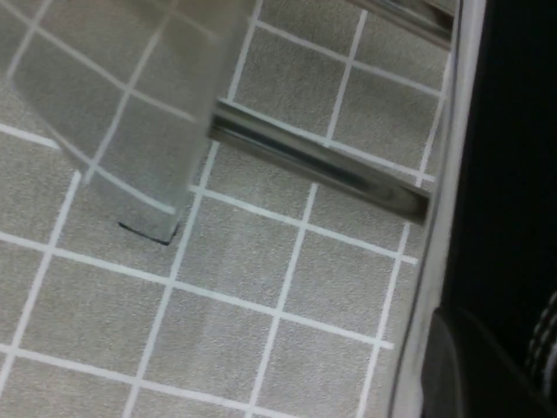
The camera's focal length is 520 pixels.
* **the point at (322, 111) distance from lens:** 24.9 centimeters
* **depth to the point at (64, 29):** 22.0 centimeters
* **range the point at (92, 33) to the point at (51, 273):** 10.2 centimeters
